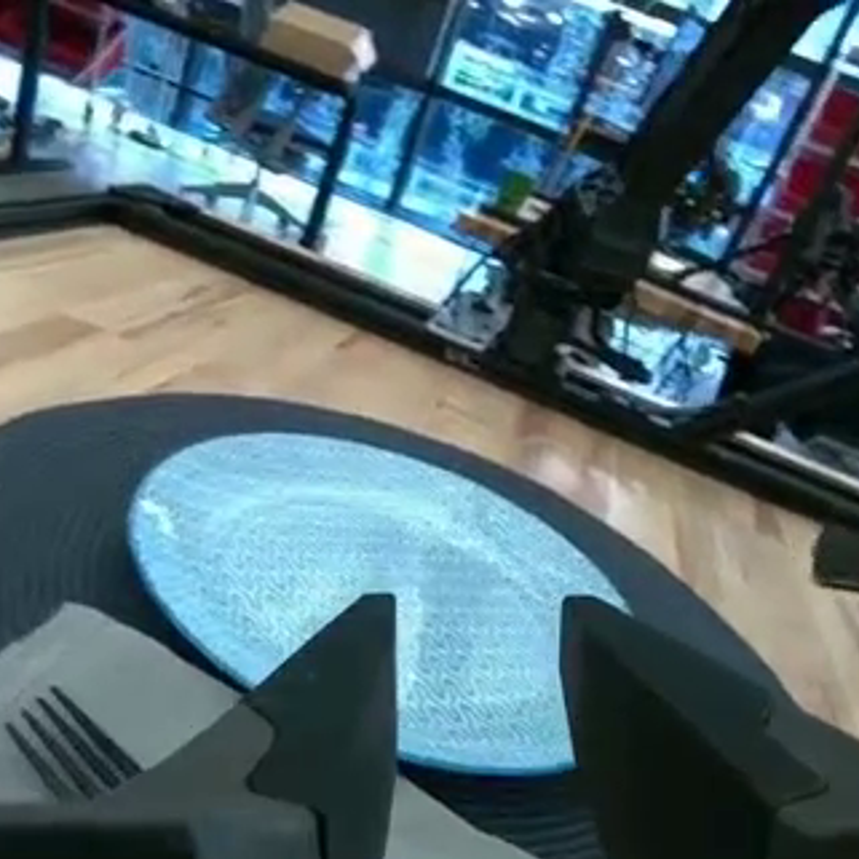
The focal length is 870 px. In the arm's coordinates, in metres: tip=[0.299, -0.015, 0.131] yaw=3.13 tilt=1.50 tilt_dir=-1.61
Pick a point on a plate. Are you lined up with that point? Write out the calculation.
Plate: pixel (351, 547)
Spot straight below the gripper: below the image
Offset right in the image ≈ 0.006 m
Offset up in the image ≈ 0.234 m
Image right, in the arm's axes = (cos(yaw), sin(yaw)) = (cos(3.13), sin(3.13)) = (-1.000, 0.012)
Image up, in the arm's axes = (-sin(yaw), cos(yaw)) = (-0.012, -1.000)
Move = offset right * image right + offset up * image up = 0.006 * (-1.000, 0.012) + 0.234 * (-0.012, -1.000) = (-0.009, -0.234) m
Target = tip + move = (0.299, -0.015) + (-0.009, -0.234) = (0.290, -0.249) m
Distance to move = sqrt((-0.009)^2 + (-0.234)^2) = 0.234 m
Lined up (within 0.02 m)? 0.234 >= 0.02, so no
